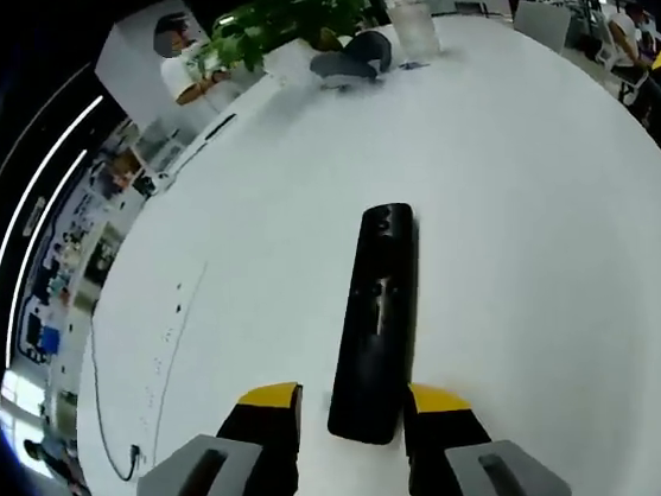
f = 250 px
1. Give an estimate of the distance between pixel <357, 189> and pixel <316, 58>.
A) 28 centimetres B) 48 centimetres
A
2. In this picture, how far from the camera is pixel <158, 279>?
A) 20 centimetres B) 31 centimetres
B
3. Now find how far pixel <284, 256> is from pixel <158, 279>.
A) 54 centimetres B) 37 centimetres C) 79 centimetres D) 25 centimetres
D
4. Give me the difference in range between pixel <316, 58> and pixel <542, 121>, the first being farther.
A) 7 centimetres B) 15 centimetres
B
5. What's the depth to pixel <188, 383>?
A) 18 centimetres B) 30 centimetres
A
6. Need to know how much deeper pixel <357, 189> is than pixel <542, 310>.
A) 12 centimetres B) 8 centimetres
A
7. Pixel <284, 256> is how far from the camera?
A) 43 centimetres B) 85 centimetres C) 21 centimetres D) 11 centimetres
C
